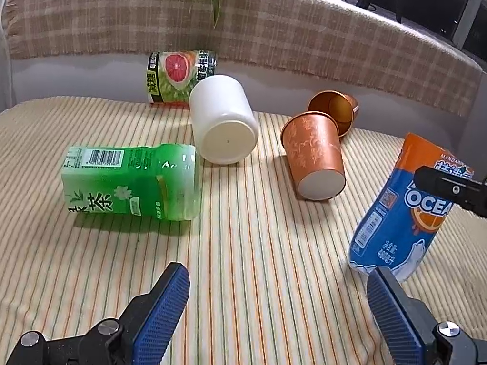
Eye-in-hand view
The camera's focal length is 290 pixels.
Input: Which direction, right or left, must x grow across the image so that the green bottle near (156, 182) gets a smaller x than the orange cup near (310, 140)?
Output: Right
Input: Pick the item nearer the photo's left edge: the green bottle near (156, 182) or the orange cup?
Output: The green bottle
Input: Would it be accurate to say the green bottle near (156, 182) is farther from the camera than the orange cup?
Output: No
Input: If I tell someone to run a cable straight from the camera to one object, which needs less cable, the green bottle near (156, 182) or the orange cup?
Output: The green bottle
